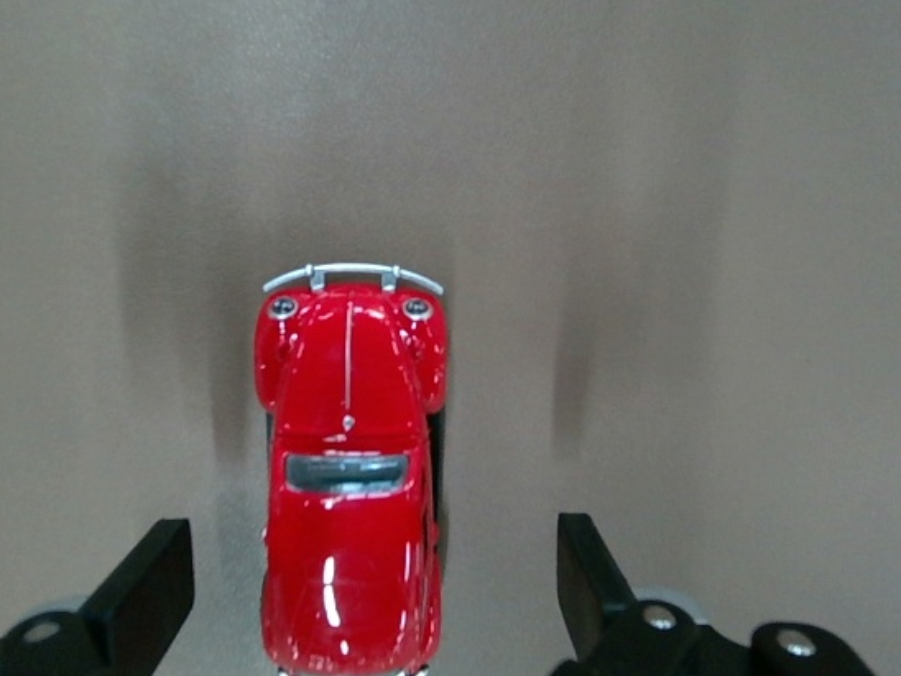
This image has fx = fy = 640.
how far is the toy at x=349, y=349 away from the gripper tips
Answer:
Around 2.1in.
